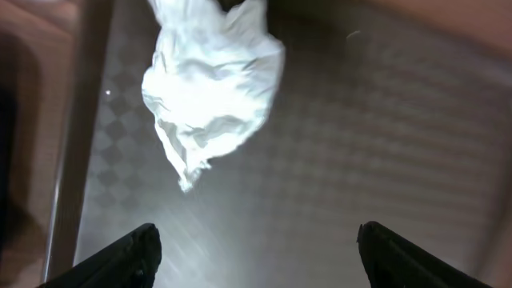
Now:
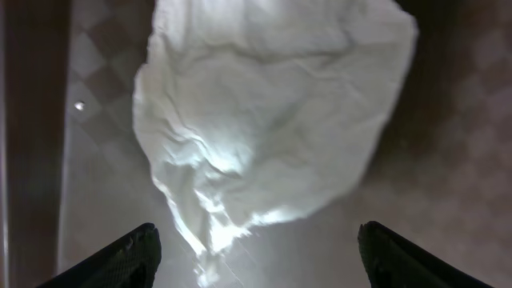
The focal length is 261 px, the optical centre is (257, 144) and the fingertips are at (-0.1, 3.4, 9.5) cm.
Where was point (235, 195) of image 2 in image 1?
[200, 137]
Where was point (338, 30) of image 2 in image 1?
[247, 51]
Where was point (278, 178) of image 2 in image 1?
[223, 128]
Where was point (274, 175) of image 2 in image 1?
[220, 127]
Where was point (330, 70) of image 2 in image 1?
[245, 70]
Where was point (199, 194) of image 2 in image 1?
[180, 137]
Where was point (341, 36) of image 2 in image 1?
[249, 54]
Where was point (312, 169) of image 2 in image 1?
[240, 122]
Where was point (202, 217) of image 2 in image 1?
[182, 150]
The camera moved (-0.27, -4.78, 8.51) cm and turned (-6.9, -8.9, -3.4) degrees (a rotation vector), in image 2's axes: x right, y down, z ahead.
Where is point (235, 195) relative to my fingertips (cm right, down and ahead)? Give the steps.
Match in image 1: (200, 137)
Lens distortion: small
Without the rotation = (200, 137) rotated by (6.9, 8.9, 3.4) degrees = (242, 104)
Parallax in y = 104 - 195 = -91 px
Pixels from centre = 104 - 144 = -40 px
Depth = (focal length · move down - pixels from centre · move ahead) / parallax = (261 · (-4.78) - (-40) · 8.51) / (-91) = (-1247.58 - (-340.4)) / (-91) = -907.18 / (-91) = 10.0 cm
Right of the camera = (x - centre x) · depth / focal length = (235 - 257) · 10.0 / 261 = -0.8 cm
Down from the camera = (y - centre y) · depth / focal length = (195 - 144) · 10.0 / 261 = 2.0 cm
Offset = (right, down, depth) - fingertips = (-0.8, 2.0, 10.0) - (-0.1, 3.4, 9.5) = (-0.7, -1.4, 0.5) cm
Between the fingers? maybe
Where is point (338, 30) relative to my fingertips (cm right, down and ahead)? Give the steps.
Match in image 1: (247, 51)
Lens distortion: small
Without the rotation = (247, 51) rotated by (6.9, 8.9, 3.4) degrees = (295, 14)
Parallax in x = 295 - 338 = -43 px
Pixels from centre = 295 - 257 = 38 px
Depth = (focal length · move right - pixels from centre · move ahead) / parallax = (261 · (-0.27) - 38 · 8.51) / (-43) = (-70.47 - 323.38) / (-43) = -393.85 / (-43) = 9.2 cm
Right of the camera = (x - centre x) · depth / focal length = (338 - 257) · 9.2 / 261 = 2.9 cm
Down from the camera = (y - centre y) · depth / focal length = (30 - 144) · 9.2 / 261 = -4.0 cm
Offset = (right, down, depth) - fingertips = (2.9, -4.0, 9.2) - (-0.1, 3.4, 9.5) = (3.0, -7.4, -0.3) cm
Between the fingers? no
